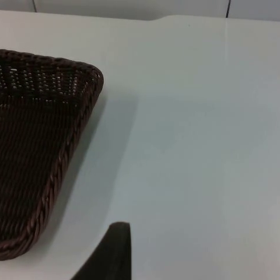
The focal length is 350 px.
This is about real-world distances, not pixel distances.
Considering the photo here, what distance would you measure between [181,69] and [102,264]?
557 millimetres

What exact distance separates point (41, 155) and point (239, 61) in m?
0.376

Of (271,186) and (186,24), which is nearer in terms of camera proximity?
(271,186)

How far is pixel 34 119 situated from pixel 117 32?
0.893 feet

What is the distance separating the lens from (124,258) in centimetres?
9.1

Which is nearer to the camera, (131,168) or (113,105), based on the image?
(131,168)

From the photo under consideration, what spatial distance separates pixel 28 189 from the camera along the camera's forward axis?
1.456 ft

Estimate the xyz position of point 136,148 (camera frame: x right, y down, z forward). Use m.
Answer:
(-0.005, 0.013, 0.495)

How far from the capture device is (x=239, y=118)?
0.533 metres

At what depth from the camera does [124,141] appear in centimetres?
50.5

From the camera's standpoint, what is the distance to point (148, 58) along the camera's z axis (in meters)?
0.637

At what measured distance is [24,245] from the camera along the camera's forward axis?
308mm

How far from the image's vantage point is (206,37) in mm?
679

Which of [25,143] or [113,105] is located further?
[113,105]

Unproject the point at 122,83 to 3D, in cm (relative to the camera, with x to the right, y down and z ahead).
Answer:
(-2.8, -9.3, 59.1)

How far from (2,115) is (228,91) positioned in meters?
0.349

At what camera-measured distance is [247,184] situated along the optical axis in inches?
17.79
